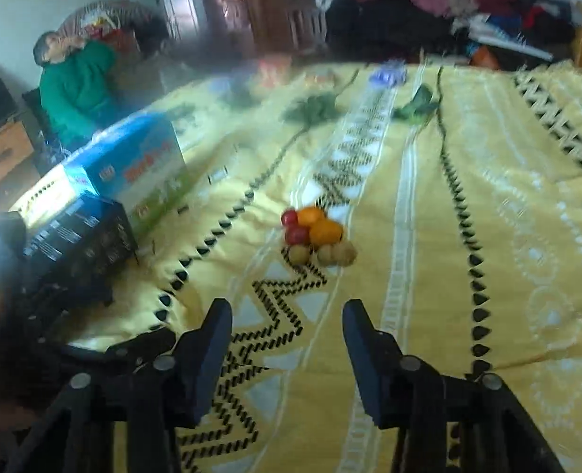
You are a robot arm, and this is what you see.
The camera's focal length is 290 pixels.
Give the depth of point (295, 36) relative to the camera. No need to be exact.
165 centimetres
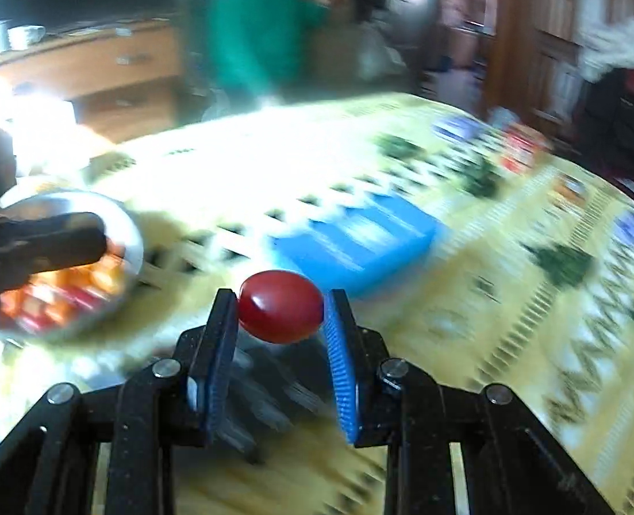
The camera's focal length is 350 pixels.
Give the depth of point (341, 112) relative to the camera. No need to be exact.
99 centimetres
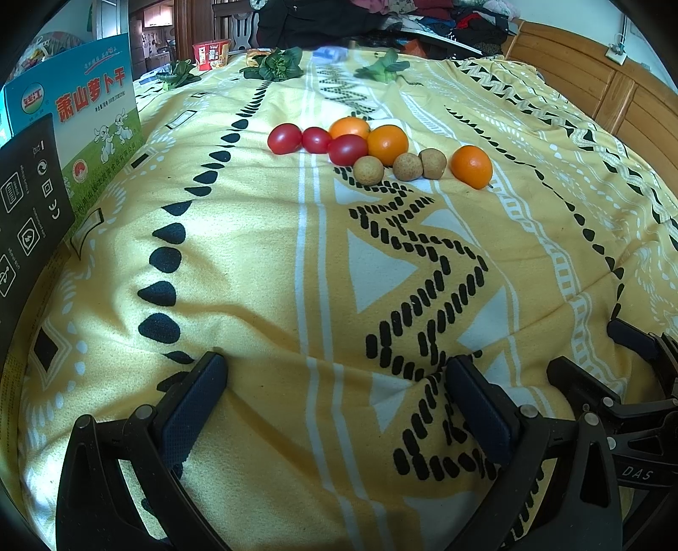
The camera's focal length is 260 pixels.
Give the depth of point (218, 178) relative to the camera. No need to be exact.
16 centimetres
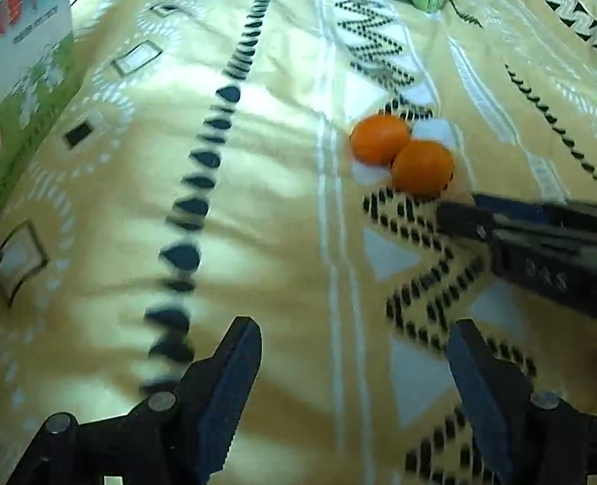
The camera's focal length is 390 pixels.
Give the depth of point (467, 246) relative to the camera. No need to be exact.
21 centimetres
